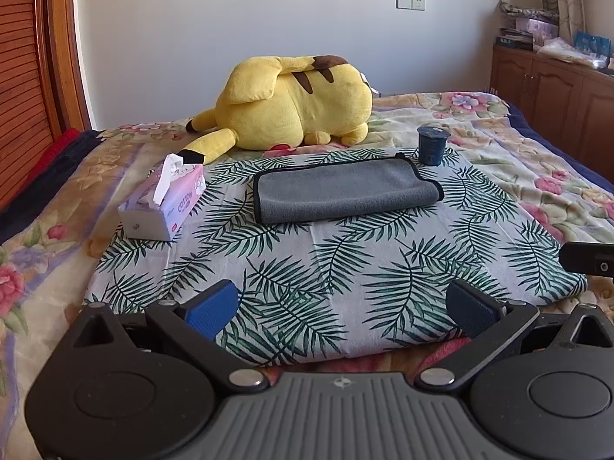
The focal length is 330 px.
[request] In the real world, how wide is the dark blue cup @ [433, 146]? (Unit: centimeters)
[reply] Approximately 5.6 cm
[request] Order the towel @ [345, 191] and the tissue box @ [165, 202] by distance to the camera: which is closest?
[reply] The tissue box
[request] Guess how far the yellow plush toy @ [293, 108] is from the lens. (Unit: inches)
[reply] Approximately 28.4 in
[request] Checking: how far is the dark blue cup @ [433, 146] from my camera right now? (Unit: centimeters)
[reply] Approximately 61.4 cm
